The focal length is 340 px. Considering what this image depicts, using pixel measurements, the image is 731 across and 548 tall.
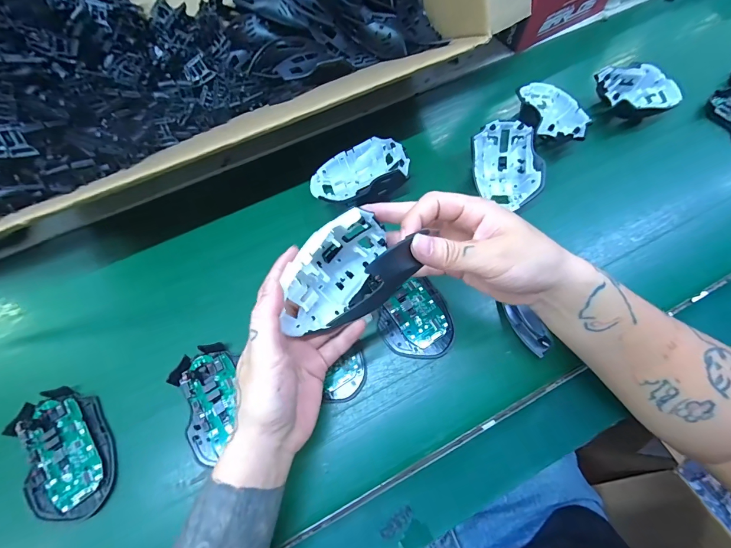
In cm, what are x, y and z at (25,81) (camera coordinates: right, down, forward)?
(-30.7, -17.4, 30.3)

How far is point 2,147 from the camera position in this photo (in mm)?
279

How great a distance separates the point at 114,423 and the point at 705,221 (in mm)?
782

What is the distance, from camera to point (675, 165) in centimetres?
43.4

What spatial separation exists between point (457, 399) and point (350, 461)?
115mm

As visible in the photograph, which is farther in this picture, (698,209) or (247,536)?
(698,209)

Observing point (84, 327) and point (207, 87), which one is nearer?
point (207, 87)

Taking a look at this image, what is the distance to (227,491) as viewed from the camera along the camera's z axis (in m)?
0.221

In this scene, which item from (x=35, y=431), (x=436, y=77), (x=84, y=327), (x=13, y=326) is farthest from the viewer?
(x=436, y=77)

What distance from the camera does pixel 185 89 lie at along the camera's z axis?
1.255 feet

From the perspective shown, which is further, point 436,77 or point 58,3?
point 436,77

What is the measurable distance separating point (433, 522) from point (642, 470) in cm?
37.3

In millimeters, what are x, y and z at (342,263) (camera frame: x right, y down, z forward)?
(-21, -10, 297)

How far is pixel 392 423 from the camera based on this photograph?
0.314m

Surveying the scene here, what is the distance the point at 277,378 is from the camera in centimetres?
22.4

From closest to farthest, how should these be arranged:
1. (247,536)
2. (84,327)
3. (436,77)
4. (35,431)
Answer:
(247,536) → (35,431) → (84,327) → (436,77)

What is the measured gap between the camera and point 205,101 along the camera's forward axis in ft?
1.306

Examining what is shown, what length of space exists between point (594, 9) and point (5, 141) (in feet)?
2.502

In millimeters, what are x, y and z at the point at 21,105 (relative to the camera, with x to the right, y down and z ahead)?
(-296, -145, 289)

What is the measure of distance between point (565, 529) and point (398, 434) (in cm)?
24.8

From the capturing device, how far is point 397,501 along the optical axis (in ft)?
0.952

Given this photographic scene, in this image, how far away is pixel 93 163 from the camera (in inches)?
12.05

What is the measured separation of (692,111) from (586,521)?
21.50 inches
